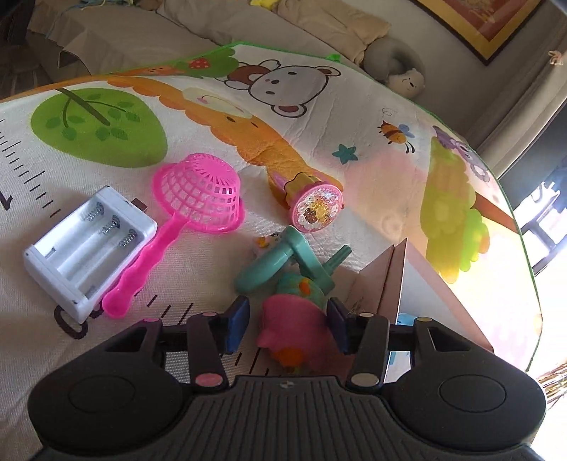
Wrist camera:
Which one's further back, the point at [161, 143] or the point at [260, 340]?
the point at [161, 143]
distance from the point at [467, 229] to the point at [169, 45]?
roughly 37.7 inches
Point to a pink toy, then give the depth in inches.
[294, 326], 5.5 inches
Of the point at [466, 57] and the white battery holder, which lies nearer to the camera?
the white battery holder
